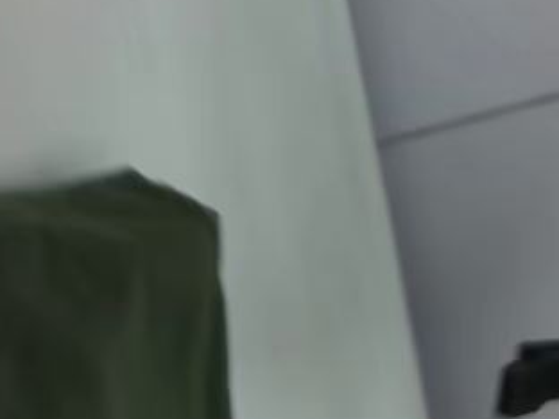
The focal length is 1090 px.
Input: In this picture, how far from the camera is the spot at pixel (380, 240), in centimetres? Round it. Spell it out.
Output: Eighty-three centimetres.
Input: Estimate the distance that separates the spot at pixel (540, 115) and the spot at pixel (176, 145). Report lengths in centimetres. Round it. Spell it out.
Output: Forty-one centimetres.
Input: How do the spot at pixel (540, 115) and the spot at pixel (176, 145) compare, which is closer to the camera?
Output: The spot at pixel (176, 145).
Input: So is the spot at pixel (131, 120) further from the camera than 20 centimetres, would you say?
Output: Yes.
